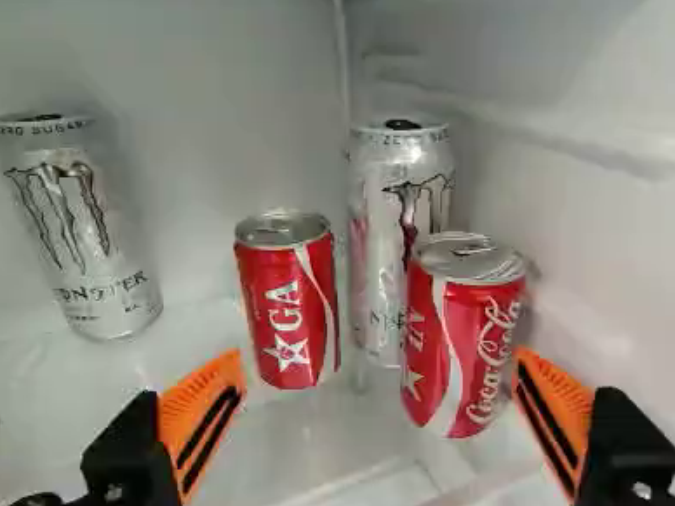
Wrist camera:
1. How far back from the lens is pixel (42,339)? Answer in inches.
approximately 13.8 in
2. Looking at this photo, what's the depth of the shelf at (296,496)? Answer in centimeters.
approximately 36.1 cm
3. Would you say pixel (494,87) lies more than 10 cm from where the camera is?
yes
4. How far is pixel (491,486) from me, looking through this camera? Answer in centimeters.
approximately 19.4 cm
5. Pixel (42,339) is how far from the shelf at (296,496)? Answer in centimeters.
approximately 24.8 cm
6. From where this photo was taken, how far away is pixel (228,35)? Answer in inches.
approximately 12.9 in
